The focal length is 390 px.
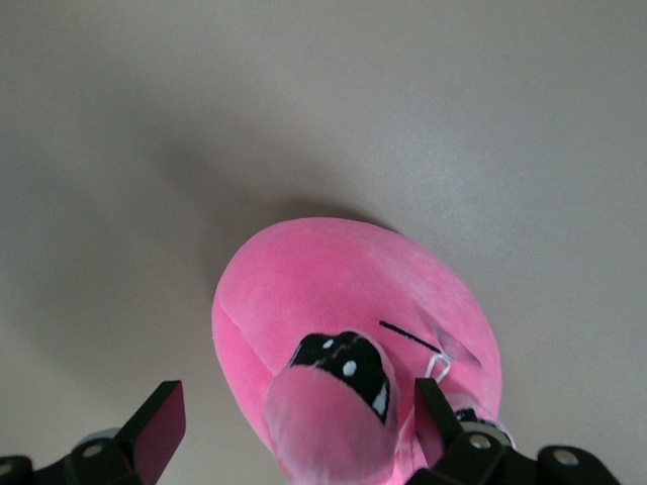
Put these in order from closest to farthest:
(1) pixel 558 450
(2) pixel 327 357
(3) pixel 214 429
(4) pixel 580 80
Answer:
(1) pixel 558 450 < (2) pixel 327 357 < (4) pixel 580 80 < (3) pixel 214 429

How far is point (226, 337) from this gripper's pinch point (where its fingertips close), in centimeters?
7.7

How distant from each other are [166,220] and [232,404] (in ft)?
0.54

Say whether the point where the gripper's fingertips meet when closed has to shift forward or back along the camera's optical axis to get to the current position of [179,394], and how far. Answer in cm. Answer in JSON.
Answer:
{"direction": "back", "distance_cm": 2.1}

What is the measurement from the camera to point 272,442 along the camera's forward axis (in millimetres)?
136

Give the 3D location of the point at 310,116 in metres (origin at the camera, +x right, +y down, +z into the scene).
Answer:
(-0.011, -0.093, 0.284)

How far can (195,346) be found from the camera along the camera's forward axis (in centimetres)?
32.7

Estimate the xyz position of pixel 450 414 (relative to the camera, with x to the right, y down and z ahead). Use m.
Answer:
(0.038, 0.052, 0.119)

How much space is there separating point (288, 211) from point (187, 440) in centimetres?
22.5

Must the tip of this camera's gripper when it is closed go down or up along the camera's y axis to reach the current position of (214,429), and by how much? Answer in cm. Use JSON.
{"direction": "down", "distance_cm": 10.3}

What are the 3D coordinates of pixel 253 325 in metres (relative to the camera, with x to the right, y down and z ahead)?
(-0.038, 0.043, 0.204)

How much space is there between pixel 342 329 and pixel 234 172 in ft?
0.56

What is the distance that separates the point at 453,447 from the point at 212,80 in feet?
0.91

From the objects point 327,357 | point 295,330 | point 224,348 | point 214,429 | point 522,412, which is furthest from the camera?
point 214,429

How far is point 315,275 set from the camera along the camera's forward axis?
7.98 inches

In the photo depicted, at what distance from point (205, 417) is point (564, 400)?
29.7cm

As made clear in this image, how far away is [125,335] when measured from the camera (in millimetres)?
330

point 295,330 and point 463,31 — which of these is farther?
point 463,31

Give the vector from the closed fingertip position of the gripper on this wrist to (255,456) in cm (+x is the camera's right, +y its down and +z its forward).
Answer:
(-5.1, 12.7, 17.8)

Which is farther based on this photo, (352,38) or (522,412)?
(522,412)

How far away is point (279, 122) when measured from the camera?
287 millimetres

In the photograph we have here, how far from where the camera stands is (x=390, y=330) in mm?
180

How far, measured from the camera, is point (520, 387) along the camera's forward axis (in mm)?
310

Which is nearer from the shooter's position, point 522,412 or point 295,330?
point 295,330

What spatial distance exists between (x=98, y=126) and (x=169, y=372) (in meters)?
0.21

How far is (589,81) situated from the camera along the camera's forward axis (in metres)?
0.26

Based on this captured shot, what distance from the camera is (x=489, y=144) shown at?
27.8 centimetres
